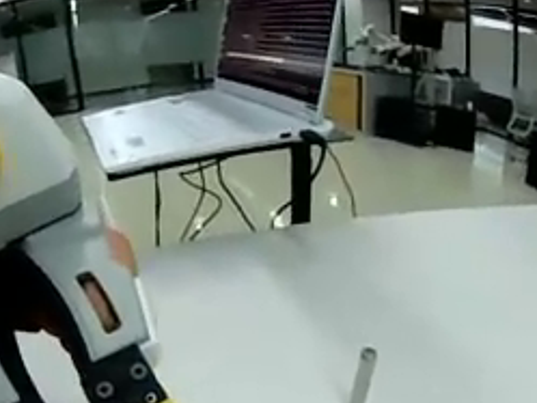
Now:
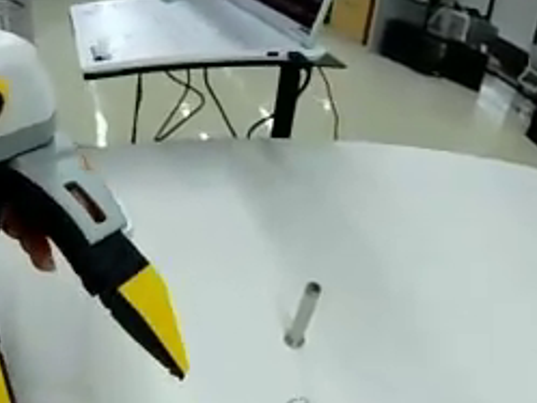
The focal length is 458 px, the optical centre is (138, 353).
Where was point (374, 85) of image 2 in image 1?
[378, 164]
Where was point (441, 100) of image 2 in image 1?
[441, 166]
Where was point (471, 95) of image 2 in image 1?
[467, 157]
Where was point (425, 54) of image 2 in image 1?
[418, 126]
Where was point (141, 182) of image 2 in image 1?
[169, 279]
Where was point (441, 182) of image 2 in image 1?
[461, 235]
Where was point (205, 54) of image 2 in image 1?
[220, 144]
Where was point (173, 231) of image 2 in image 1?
[209, 326]
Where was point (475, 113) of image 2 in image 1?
[474, 174]
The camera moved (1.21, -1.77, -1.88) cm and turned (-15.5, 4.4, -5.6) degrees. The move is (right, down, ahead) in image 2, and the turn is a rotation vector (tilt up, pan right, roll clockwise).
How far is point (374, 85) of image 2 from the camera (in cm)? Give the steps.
Match in image 1: (378, 164)
Lens distortion: too large to triangulate
Depth by eye ≈ 282.9 cm
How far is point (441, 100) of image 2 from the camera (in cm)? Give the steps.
Match in image 1: (441, 166)
Lens distortion: too large to triangulate
Depth by eye ≈ 285.1 cm
